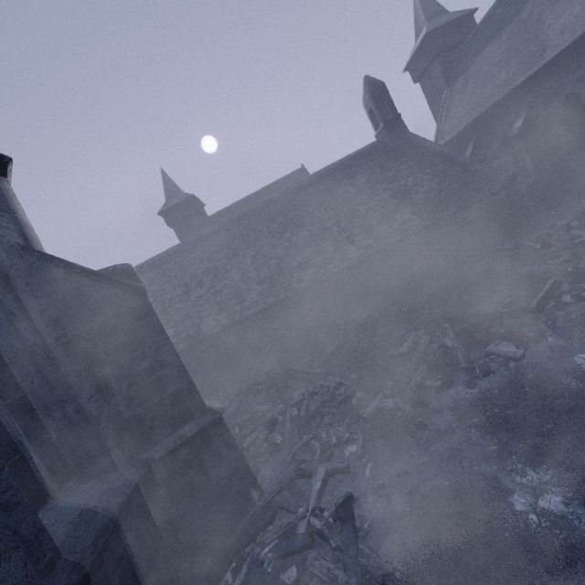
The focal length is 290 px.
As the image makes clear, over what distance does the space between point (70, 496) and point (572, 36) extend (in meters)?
21.9

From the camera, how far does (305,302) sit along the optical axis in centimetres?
1457

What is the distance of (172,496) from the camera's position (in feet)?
15.5

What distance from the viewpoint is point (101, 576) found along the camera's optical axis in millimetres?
3023

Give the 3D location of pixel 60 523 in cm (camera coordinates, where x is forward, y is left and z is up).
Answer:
(327, 259, -258)

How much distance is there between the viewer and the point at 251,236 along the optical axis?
18391mm

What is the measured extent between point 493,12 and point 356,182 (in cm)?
1471

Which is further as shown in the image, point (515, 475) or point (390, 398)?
point (390, 398)

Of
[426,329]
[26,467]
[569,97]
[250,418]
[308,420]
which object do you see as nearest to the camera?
[26,467]

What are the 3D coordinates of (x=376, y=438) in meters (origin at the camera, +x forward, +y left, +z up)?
(5.69, -1.63, -2.84)

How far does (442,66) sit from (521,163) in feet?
42.7

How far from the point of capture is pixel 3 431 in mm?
3416

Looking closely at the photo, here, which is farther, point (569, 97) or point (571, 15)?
point (569, 97)

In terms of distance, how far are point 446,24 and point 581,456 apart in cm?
3082

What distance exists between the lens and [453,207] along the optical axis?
1425 centimetres

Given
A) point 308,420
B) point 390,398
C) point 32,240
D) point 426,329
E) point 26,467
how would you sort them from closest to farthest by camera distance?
point 26,467 < point 32,240 < point 390,398 < point 308,420 < point 426,329

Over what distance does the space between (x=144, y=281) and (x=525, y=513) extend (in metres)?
20.7

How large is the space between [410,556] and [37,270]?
6458mm

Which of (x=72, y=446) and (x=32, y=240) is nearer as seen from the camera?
(x=72, y=446)

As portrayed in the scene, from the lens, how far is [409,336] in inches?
363

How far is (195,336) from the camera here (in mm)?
14727

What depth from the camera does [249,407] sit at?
10.4 metres

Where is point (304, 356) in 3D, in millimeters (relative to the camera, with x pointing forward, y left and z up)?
(12297, -519, -2709)
